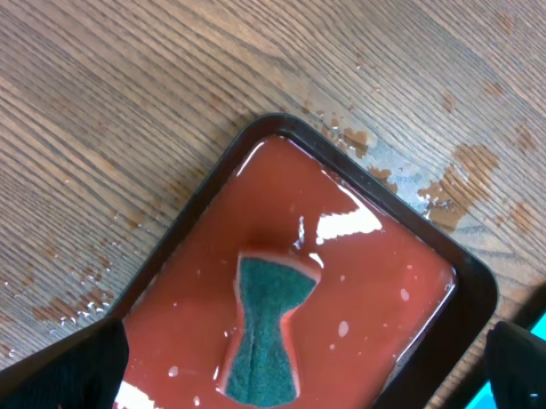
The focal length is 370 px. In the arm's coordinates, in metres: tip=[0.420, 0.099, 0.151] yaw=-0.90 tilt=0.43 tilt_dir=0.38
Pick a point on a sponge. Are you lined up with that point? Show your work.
Sponge: at (276, 279)
Going straight down, the gripper lands at: (275, 245)
Error right in the picture ≈ 0.000 m
Error up in the picture ≈ -0.016 m
Picture right, in the arm's axes = (cos(yaw), sin(yaw)) = (cos(-0.90), sin(-0.90)) = (0.622, -0.783)
Picture up, in the arm's axes = (-sin(yaw), cos(yaw)) = (0.783, 0.622)
Move = error right * picture right + error up * picture up = 0.000 * (0.622, -0.783) + (-0.016) * (0.783, 0.622) = (-0.013, -0.010) m
Goal = tip + move = (0.420, 0.099) + (-0.013, -0.010) = (0.407, 0.089) m
Distance to move = sqrt((-0.013)^2 + (-0.010)^2) = 0.016 m
Lined up (within 0.02 m)? 0.016 < 0.02, so yes
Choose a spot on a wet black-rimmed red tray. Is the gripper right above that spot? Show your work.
Wet black-rimmed red tray: at (459, 321)
Going straight down, the gripper lands at: (275, 245)
Error right in the picture ≈ 0.125 m
Error up in the picture ≈ -0.050 m
Picture right, in the arm's axes = (cos(yaw), sin(yaw)) = (cos(-0.90), sin(-0.90)) = (0.622, -0.783)
Picture up, in the arm's axes = (-sin(yaw), cos(yaw)) = (0.783, 0.622)
Move = error right * picture right + error up * picture up = 0.125 * (0.622, -0.783) + (-0.050) * (0.783, 0.622) = (0.039, -0.129) m
Goal = tip + move = (0.420, 0.099) + (0.039, -0.129) = (0.459, -0.030) m
Distance to move = sqrt(0.039^2 + (-0.129)^2) = 0.135 m
Lined up (within 0.02 m)? 0.135 >= 0.02, so no
